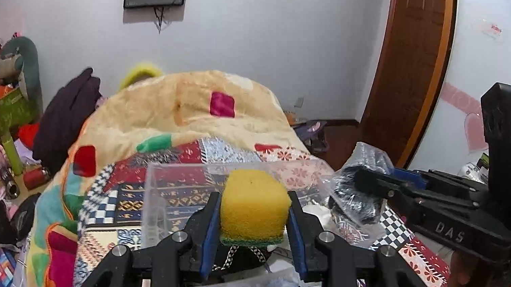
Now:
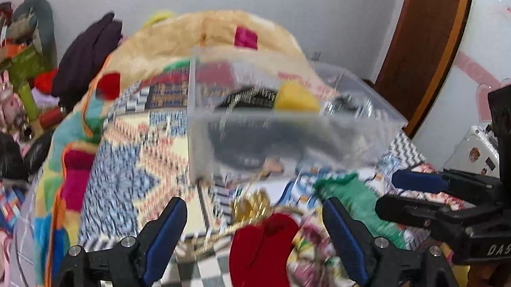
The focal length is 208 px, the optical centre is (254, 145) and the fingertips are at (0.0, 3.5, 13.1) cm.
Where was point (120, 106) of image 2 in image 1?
[90, 211]
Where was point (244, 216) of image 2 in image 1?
out of view
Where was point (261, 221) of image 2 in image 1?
out of view
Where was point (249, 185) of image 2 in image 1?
out of view
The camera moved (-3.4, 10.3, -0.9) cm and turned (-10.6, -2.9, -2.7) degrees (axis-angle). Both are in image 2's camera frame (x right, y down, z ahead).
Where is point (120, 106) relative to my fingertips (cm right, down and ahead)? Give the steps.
Same point in image 1: (90, 211)
Lens distortion: too large to triangulate
Estimated depth ≈ 25.4 cm
Right of the camera ≈ -19.7 cm
Down from the camera ≈ -5.8 cm
From the fingertips = (right, down, depth) − fingertips = (-19.7, -5.8, 25.4) − (0.0, 3.5, 13.1) = (-19.7, -9.3, 12.3) cm
Between the fingers? no
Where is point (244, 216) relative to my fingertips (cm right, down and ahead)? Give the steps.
Same point in image 1: out of view, so can't triangulate
Estimated depth ≈ 14.0 cm
Right of the camera = (x − centre x) × depth ÷ focal length = (244 − 254) × 14.0 ÷ 208 = -0.7 cm
Down from the camera = (y − centre y) × depth ÷ focal length = (216 − 145) × 14.0 ÷ 208 = 4.8 cm
From the fingertips = (right, down, depth) − fingertips = (-0.7, 4.8, 14.0) − (0.0, 3.5, 13.1) = (-0.7, 1.3, 0.9) cm
Between the fingers? maybe
